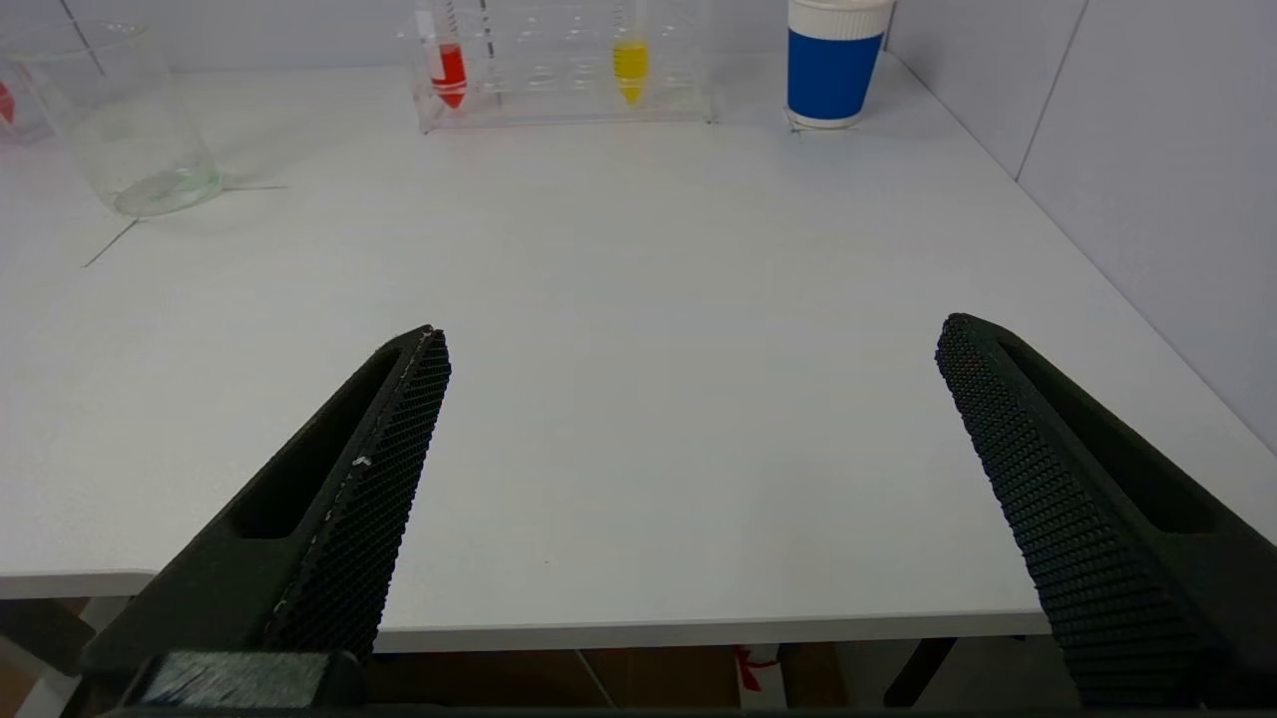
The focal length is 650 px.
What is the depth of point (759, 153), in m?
0.473
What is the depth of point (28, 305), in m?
0.356
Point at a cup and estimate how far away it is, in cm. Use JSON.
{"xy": [86, 61], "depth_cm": 36.5}
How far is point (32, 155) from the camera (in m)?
0.506
